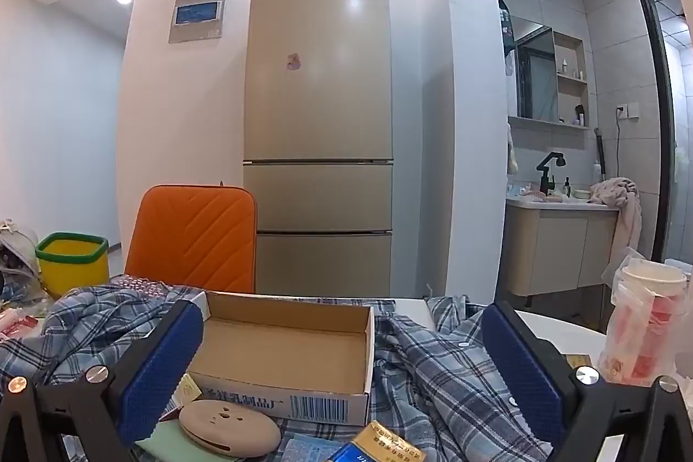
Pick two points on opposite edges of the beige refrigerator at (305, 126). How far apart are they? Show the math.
Real size ≈ 50.5 cm
Edge pixels: (245, 126), (391, 126)
Apparent size = 391 - 245 = 146 px
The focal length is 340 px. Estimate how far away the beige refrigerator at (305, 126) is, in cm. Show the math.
Distance from the camera = focal length × real size / apparent size = 340 × 50.5 / 146 = 117.6 cm
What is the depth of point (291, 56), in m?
1.083
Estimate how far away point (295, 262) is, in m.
1.164
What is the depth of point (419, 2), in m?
1.523
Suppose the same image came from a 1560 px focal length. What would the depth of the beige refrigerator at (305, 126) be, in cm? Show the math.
Distance from the camera = focal length × real size / apparent size = 1560 × 50.5 / 146 = 539.6 cm
